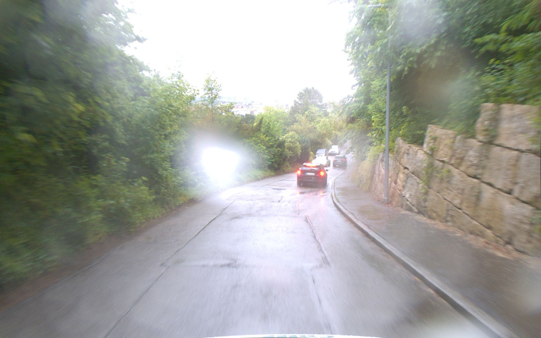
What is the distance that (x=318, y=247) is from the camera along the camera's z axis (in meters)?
8.55

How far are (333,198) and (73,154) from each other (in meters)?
14.0

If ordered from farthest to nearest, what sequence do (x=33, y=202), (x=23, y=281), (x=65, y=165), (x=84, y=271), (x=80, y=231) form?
(x=65, y=165) > (x=80, y=231) > (x=84, y=271) > (x=33, y=202) > (x=23, y=281)

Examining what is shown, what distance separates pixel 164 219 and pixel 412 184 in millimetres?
7033

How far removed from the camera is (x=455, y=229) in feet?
30.0

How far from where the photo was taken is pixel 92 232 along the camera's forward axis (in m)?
8.03

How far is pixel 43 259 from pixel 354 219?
8025mm

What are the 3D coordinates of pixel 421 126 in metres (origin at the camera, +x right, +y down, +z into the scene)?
(4.41, -1.15, 13.69)

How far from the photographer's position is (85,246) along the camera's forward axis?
7430mm

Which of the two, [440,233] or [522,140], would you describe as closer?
[522,140]

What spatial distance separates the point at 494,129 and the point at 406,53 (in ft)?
17.7

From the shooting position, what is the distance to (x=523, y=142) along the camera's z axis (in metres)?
7.16

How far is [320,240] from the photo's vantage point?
30.5 feet

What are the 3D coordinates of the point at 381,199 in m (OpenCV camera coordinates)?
(3.74, 1.11, 15.96)

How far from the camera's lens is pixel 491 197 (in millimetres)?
8169

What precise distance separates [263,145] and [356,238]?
101ft

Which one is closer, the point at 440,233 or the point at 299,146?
the point at 440,233

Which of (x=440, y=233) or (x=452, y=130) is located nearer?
(x=440, y=233)

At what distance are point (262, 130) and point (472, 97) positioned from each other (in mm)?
32225

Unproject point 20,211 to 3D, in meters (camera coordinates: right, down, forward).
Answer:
(-3.71, 0.62, 6.64)

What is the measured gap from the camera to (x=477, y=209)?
8.62 meters

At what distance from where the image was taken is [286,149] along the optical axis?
42.4 metres

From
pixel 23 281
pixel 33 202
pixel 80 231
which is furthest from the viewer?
pixel 80 231
